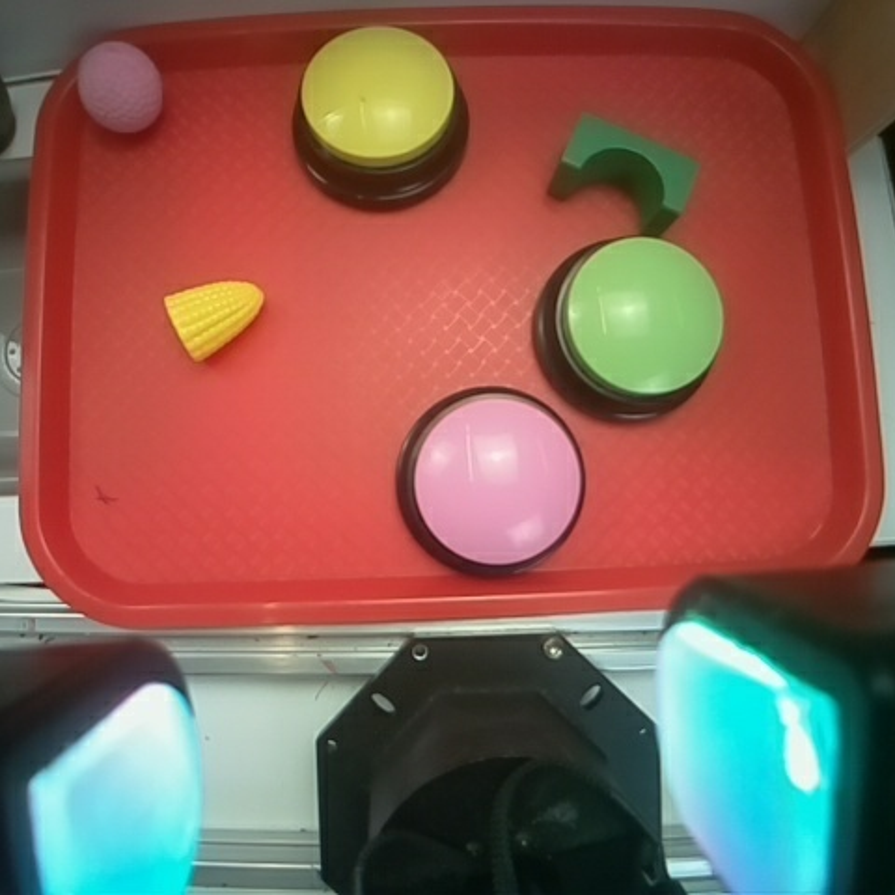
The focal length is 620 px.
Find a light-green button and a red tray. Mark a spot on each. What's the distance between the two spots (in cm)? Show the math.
Light-green button: pixel (636, 323), depth ≈ 27.5 cm
Red tray: pixel (332, 560), depth ≈ 29.6 cm
Gap in the image plane ≈ 17.7 cm
Depth gap = 29.6 - 27.5 = 2.1 cm
Distance = √(gap in the image plane² + depth gap²) = √(17.7² + 2.1²) = 17.8 cm
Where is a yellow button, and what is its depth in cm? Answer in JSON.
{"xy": [379, 107], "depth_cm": 28.1}
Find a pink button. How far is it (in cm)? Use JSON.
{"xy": [495, 480], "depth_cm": 26.5}
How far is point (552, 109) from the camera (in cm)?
31.6
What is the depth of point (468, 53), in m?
0.316
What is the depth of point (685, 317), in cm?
27.4
